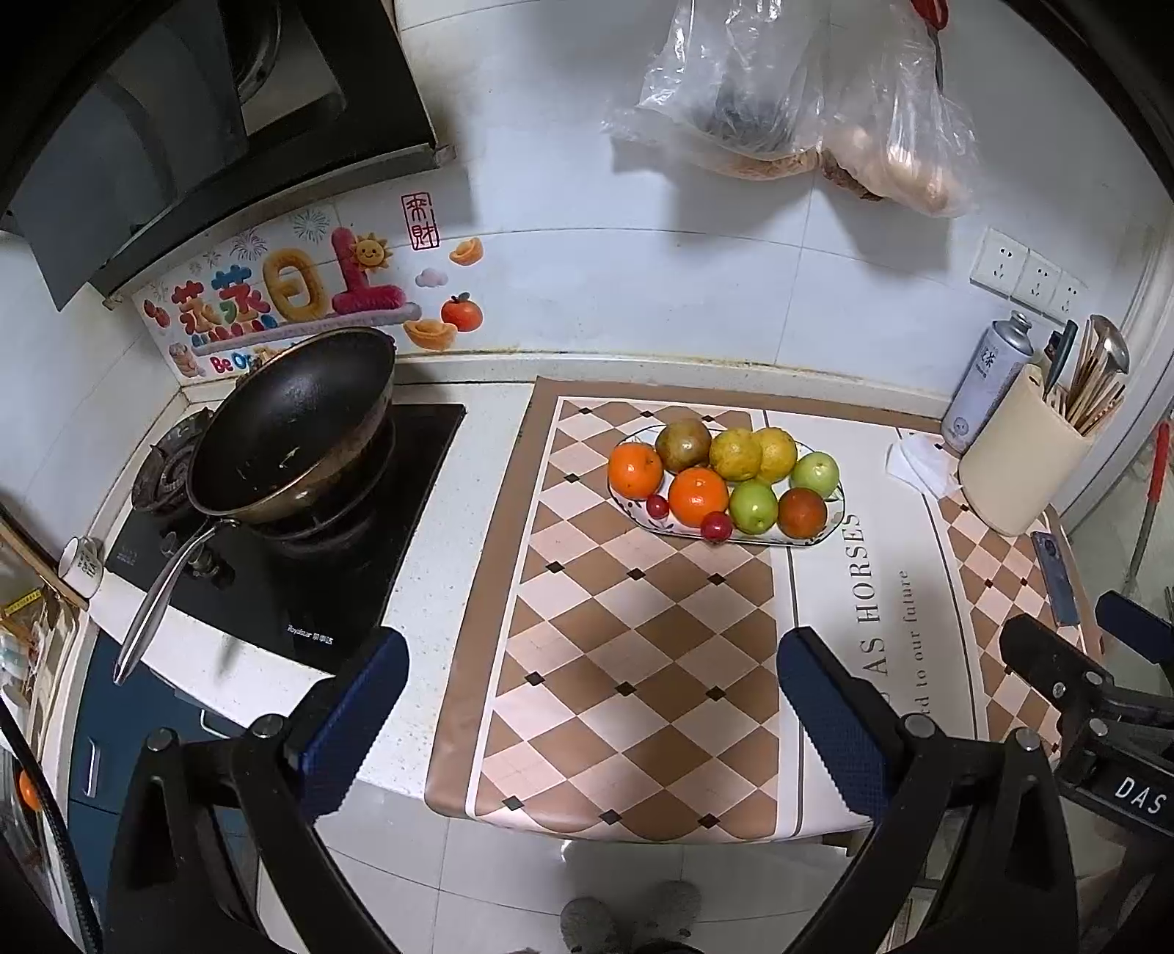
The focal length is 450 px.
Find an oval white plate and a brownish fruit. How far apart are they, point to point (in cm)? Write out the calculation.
Oval white plate: at (825, 533), depth ≈ 44.0 cm
Brownish fruit: at (684, 444), depth ≈ 47.8 cm
Offset in the image plane ≈ 18.0 cm
Depth offset = 47.8 - 44.0 = 3.8 cm
Distance = sqrt(offset in the image plane^2 + depth offset^2) = sqrt(18.0^2 + 3.8^2) = 18.4 cm
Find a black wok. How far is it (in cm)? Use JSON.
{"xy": [293, 425], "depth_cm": 53.0}
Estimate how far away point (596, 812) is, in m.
0.313
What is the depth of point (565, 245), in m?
0.489
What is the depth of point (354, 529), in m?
0.496
